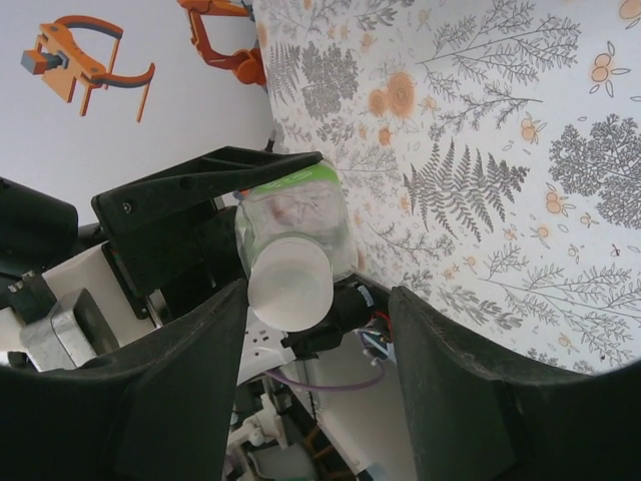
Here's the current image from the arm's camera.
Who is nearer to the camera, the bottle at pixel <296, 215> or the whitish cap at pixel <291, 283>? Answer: whitish cap
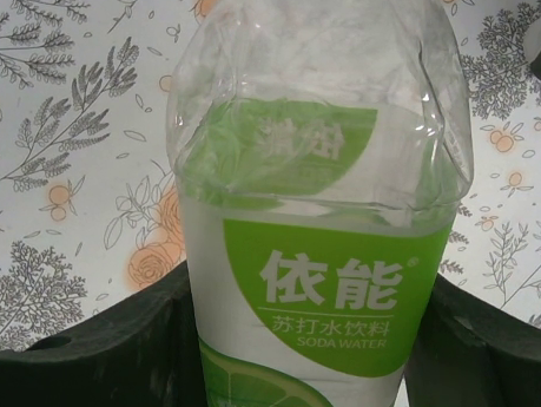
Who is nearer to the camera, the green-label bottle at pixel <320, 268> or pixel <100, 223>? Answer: green-label bottle at pixel <320, 268>
